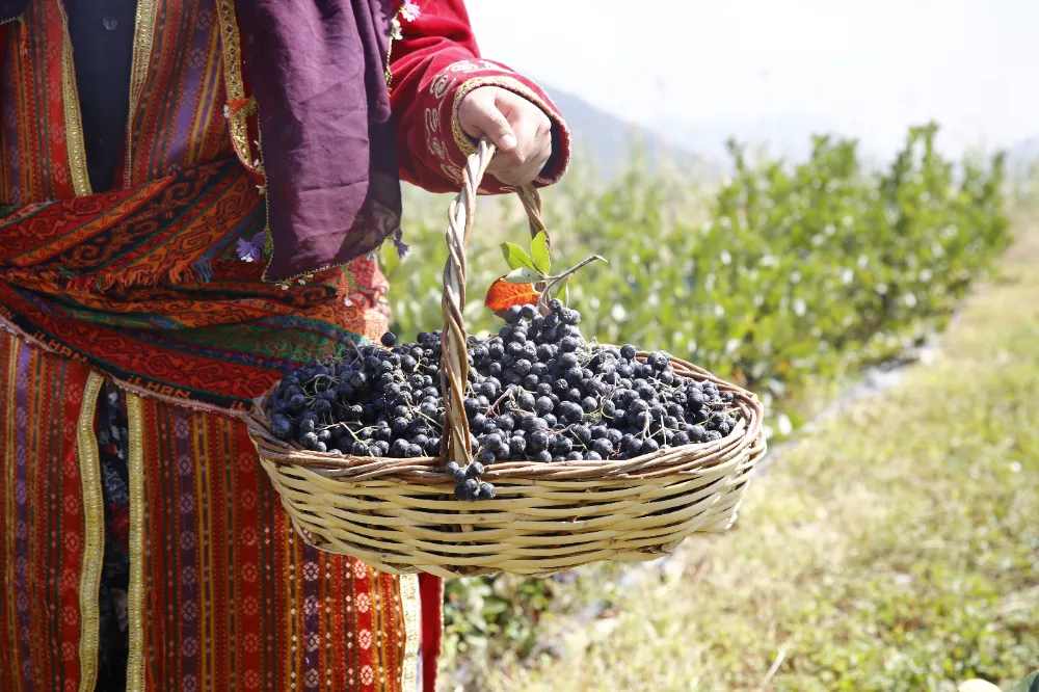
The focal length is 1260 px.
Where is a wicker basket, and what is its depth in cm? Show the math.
Position in the image: (527, 493)
Endpoints: (265, 468), (747, 480)
Size in the image = sqrt((747 - 265)**2 + (480 - 468)**2) = 482 px
Actual size ~ 40.8 cm
Distance from the camera = focal length * actual size / size in the image = 1260 * 40.8 / 482 = 106.7 cm
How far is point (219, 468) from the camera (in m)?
1.30
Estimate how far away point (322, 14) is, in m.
1.22
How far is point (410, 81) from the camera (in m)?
1.30
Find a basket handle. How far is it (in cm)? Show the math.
Position in the image: (456, 295)
Endpoints: (444, 460), (487, 142)
Size in the image = sqrt((487 - 444)**2 + (460 - 142)**2) = 321 px
Actual size ~ 27.2 cm
Distance from the camera = focal length * actual size / size in the image = 1260 * 27.2 / 321 = 106.8 cm
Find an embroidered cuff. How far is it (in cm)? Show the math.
Position in the image: (526, 91)
Endpoints: (458, 62), (562, 176)
Size in the image = sqrt((562 - 458)**2 + (176 - 62)**2) = 154 px
Actual size ~ 15.1 cm
Distance from the camera = focal length * actual size / size in the image = 1260 * 15.1 / 154 = 123.5 cm
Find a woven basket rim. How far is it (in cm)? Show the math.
Position in the image: (525, 468)
Endpoints: (267, 459), (757, 434)
Size in the image = sqrt((757 - 267)**2 + (459 - 434)**2) = 491 px
Actual size ~ 41.1 cm
Distance from the camera = focal length * actual size / size in the image = 1260 * 41.1 / 491 = 105.5 cm
